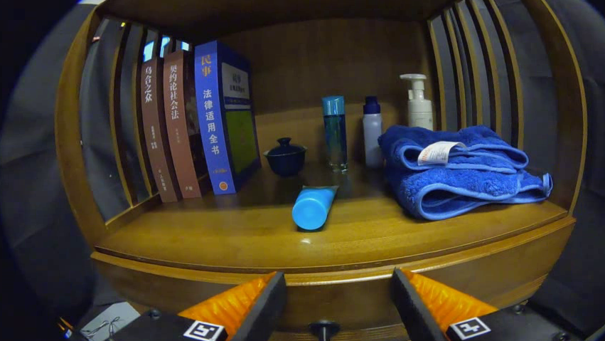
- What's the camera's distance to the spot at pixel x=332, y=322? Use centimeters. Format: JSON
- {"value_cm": 13.2}
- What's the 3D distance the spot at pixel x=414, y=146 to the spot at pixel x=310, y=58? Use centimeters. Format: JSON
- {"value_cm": 34.6}
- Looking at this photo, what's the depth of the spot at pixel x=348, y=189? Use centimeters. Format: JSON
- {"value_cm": 29.5}
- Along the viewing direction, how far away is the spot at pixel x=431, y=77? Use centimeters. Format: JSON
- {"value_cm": 40.7}
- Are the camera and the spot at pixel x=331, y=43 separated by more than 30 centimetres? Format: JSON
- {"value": true}
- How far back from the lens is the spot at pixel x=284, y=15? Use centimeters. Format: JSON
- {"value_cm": 37.4}
